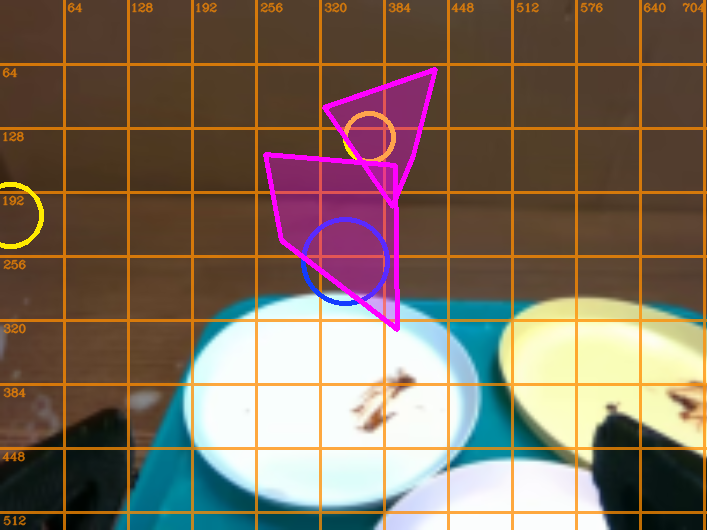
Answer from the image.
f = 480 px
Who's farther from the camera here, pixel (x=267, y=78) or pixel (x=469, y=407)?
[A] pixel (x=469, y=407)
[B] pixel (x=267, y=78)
B
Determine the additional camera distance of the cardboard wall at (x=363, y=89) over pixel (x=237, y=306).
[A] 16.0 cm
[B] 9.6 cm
A
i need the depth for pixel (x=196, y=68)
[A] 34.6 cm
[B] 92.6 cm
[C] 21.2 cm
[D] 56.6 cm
D
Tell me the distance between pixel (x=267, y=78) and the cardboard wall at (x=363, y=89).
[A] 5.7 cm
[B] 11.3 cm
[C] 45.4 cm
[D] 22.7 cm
B
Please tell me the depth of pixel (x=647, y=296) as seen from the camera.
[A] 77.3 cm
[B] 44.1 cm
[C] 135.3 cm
B
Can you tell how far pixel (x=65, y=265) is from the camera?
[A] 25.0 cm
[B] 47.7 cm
B
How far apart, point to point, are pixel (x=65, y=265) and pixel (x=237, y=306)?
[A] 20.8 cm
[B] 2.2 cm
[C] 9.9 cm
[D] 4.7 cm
A
